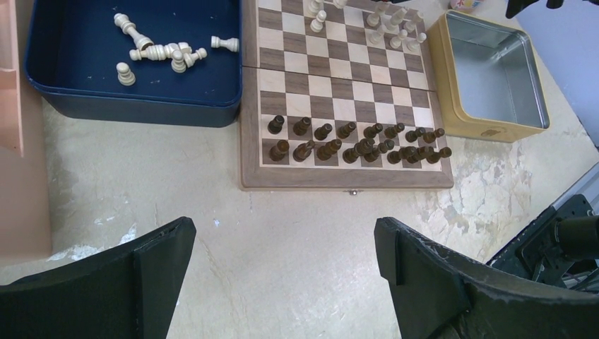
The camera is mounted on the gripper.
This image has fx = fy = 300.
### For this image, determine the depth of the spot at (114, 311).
Close to 8.4 centimeters.

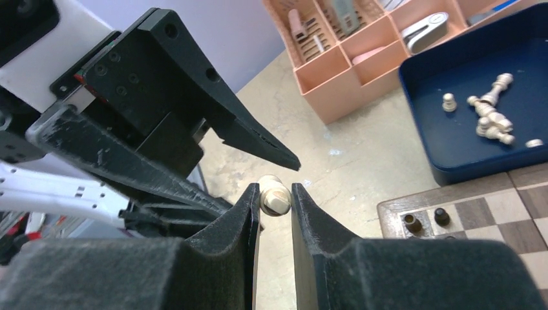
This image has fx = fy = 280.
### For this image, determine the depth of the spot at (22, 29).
Close to 12.7 centimeters.

